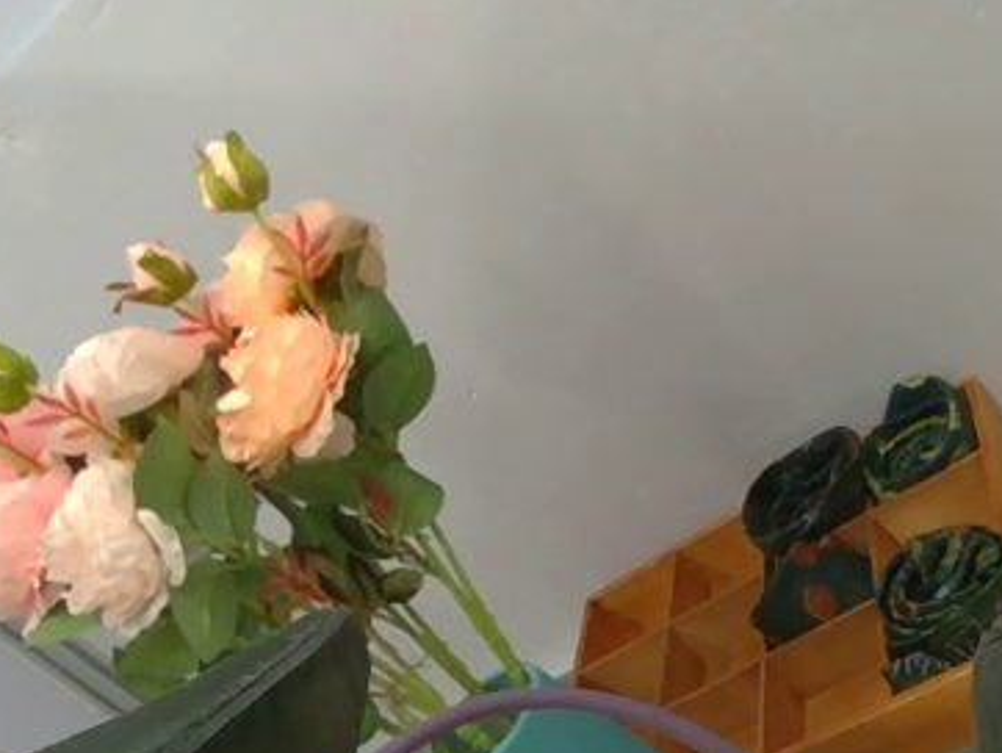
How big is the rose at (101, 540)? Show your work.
Real span ≈ 6.1 cm
Edges: (67, 491), (154, 615)
Span in pixels = √((154 − 67)² + (615 − 491)²) = 151 px
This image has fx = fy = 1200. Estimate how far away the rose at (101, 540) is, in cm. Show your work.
Depth = focal length × real span ÷ span in pixels = 1200 × 6.1 ÷ 151 = 48.5 cm
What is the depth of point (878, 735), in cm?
64.5
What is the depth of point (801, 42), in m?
0.685
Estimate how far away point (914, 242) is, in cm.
74.9
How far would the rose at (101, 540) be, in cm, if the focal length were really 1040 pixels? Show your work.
Depth = focal length × real span ÷ span in pixels = 1040 × 6.1 ÷ 151 = 42.0 cm
